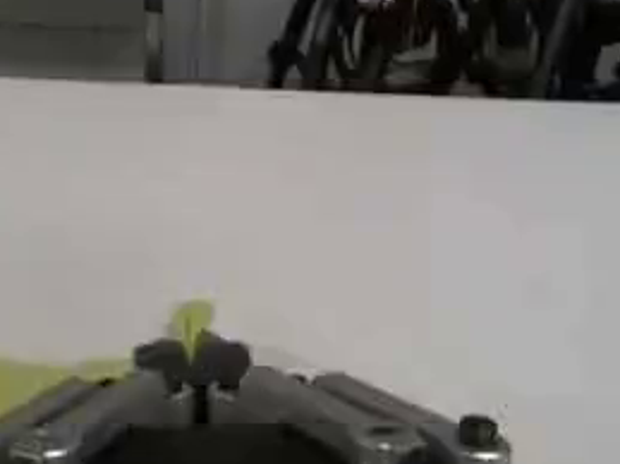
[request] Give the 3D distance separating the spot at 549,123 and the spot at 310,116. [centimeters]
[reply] Approx. 10.4 centimeters
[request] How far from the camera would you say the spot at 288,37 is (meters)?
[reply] Approx. 1.167 meters
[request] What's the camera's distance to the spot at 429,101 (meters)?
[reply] Approx. 0.371 meters
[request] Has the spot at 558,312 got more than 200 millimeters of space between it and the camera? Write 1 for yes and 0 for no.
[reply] 1
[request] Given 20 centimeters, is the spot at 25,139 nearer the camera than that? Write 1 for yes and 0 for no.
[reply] 0
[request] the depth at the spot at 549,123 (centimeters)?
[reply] Approx. 36.4 centimeters
